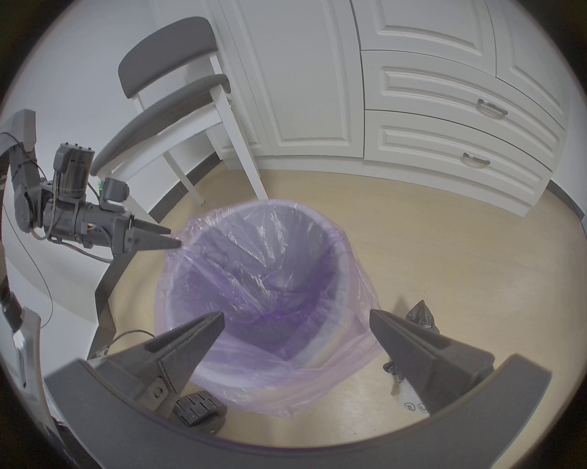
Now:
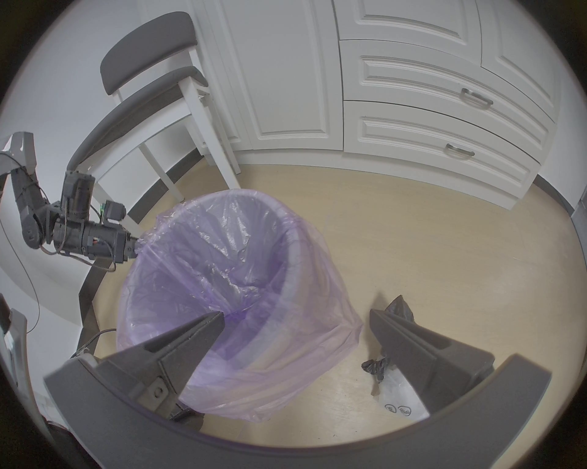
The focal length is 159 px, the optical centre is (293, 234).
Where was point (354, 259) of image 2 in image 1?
[377, 265]
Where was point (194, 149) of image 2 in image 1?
[213, 153]
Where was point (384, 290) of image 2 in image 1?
[405, 296]
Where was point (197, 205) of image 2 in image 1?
[233, 213]
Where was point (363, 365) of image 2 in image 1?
[385, 366]
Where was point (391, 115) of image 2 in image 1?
[411, 125]
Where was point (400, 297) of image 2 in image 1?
[422, 302]
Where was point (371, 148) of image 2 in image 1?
[391, 156]
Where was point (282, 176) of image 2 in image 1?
[302, 182]
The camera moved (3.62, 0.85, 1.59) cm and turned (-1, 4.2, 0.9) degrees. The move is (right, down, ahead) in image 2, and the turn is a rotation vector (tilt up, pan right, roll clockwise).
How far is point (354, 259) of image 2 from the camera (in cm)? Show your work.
In image 1: (377, 265)
Lens distortion: too large to triangulate
Depth ~ 37.2 cm
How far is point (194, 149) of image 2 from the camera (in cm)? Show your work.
In image 1: (213, 153)
Lens distortion: too large to triangulate
Depth ~ 92.4 cm
